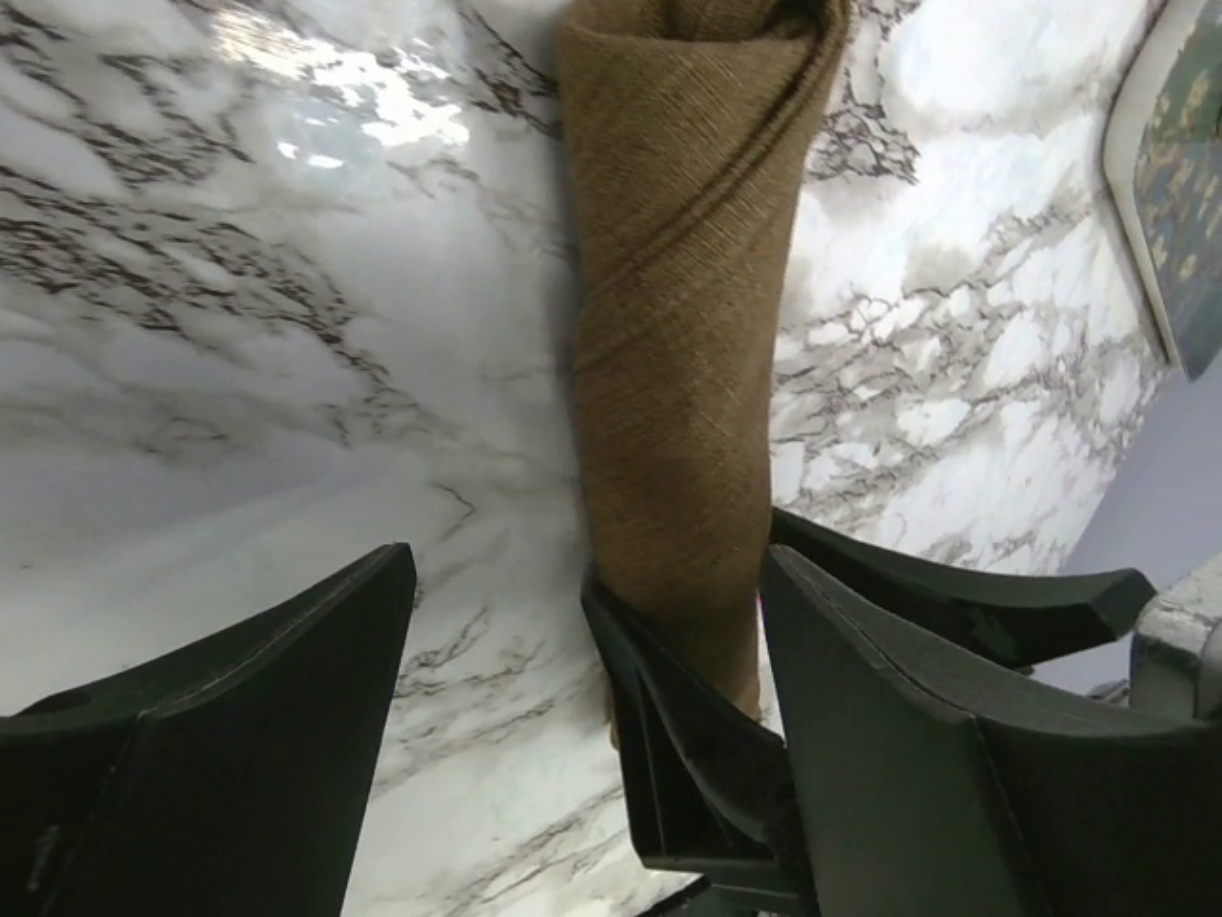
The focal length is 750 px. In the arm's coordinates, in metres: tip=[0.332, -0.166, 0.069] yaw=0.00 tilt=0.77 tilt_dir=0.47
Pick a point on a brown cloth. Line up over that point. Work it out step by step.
Brown cloth: pixel (694, 100)
Going straight down, the gripper lands at: (448, 458)
Gap right in the picture ≈ 0.047 m
Gap up in the picture ≈ 0.079 m
Picture right, in the arm's axes = (cos(yaw), sin(yaw)) = (cos(0.00), sin(0.00)) = (1.000, 0.000)
Picture up, in the arm's axes = (-sin(yaw), cos(yaw)) = (0.000, 1.000)
Move = gap right · picture right + gap up · picture up = 0.047 · (1.000, 0.000) + 0.079 · (0.000, 1.000) = (0.047, 0.079) m
Goal = tip + move = (0.332, -0.166) + (0.047, 0.079) = (0.379, -0.087) m
Distance to move = √(0.047² + 0.079²) = 0.092 m
Lined up already (within 0.02 m)? 0.092 ≥ 0.02, so no
